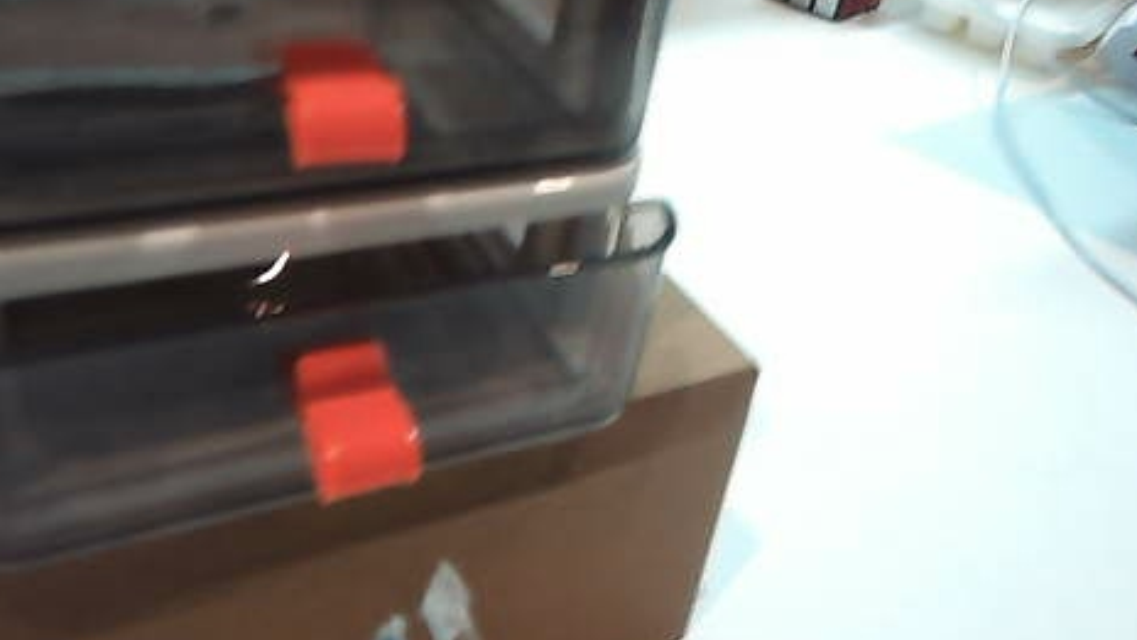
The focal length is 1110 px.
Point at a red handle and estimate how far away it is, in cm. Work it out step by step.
Position in the image: (361, 427)
Opposite edges: (338, 343), (374, 488)
Span in pixels = √((374 - 338)² + (488 - 343)²) = 149 px
True span ≈ 2.6 cm
Depth = focal length · true span / span in pixels = 1110 · 2.6 / 149 = 19.4 cm
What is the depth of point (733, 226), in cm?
49.9
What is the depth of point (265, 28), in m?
0.17
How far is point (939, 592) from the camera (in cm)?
32.6
